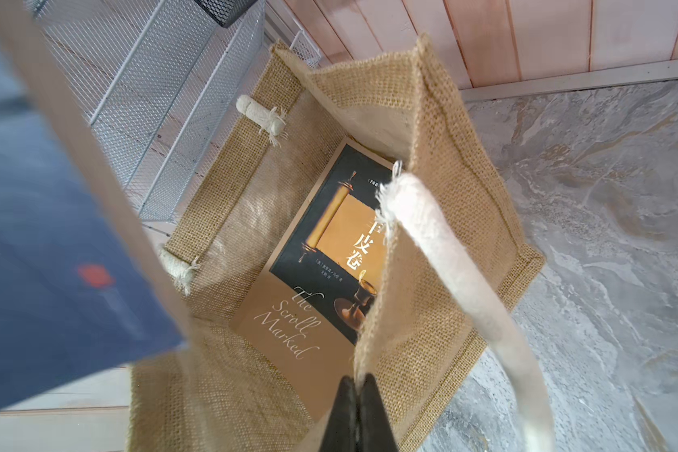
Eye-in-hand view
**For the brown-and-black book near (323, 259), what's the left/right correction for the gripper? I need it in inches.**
1.4 inches left

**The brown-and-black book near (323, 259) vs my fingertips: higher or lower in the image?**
higher

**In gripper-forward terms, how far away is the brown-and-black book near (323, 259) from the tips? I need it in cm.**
14.7 centimeters

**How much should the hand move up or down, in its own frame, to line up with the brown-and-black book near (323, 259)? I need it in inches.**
1.5 inches down

